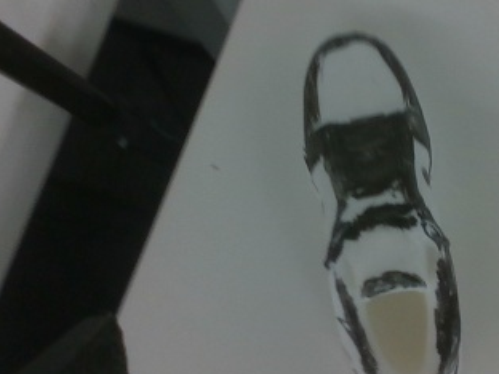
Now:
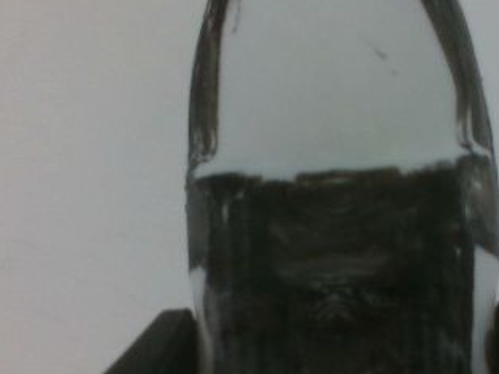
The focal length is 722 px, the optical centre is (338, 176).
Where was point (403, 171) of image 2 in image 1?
moved
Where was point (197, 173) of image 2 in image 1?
moved
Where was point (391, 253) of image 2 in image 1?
moved
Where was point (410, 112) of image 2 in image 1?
moved
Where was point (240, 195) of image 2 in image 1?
moved
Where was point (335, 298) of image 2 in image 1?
moved
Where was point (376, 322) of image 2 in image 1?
moved
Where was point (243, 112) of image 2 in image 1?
moved
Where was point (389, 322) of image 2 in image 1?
moved
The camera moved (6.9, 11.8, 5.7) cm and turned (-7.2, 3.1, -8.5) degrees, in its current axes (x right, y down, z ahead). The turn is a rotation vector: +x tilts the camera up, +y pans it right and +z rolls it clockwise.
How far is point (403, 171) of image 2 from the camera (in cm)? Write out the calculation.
Same point in image 1: it moved, so can't triangulate
Depth: about 9.5 cm
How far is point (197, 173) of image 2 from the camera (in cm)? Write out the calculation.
Same point in image 1: it moved, so can't triangulate
Depth: about 9.6 cm
